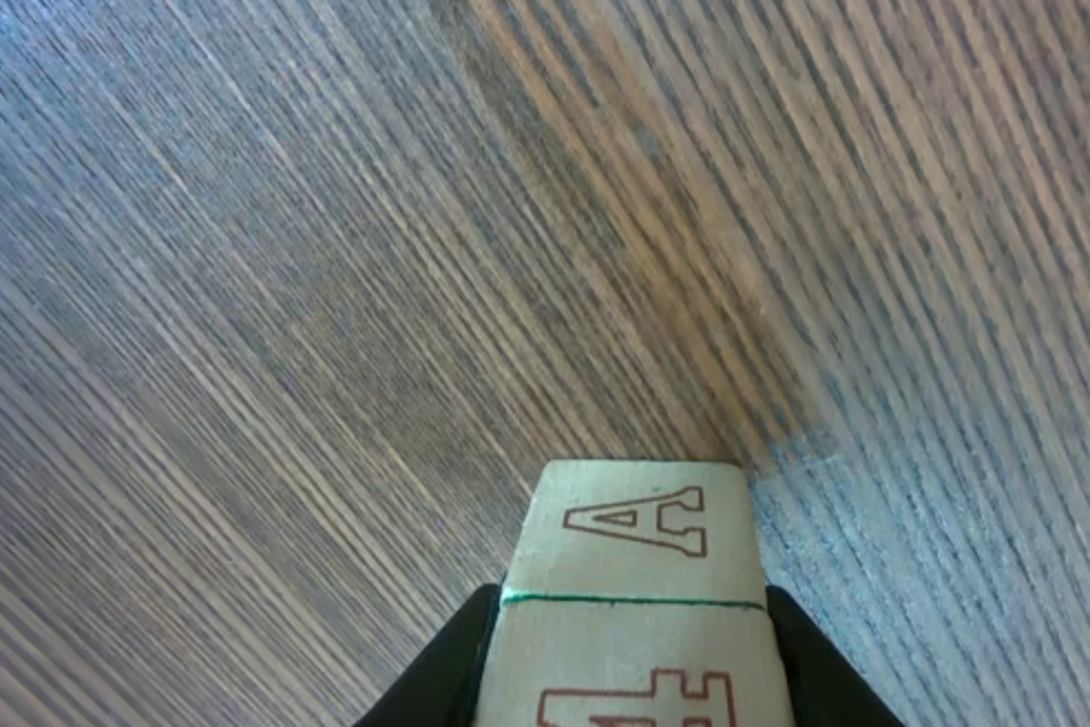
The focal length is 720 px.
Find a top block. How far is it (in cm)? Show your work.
Position in the image: (637, 527)
Opposite edges: (522, 528), (754, 534)
Size in the image = √((754 - 522)² + (534 - 528)²) = 232 px
Actual size ≈ 3.0 cm
Depth = focal length · actual size / size in the image = 720 · 3.0 / 232 = 9.3 cm
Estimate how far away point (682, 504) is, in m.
0.10
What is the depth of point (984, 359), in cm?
9.8
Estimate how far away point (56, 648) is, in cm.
13.0
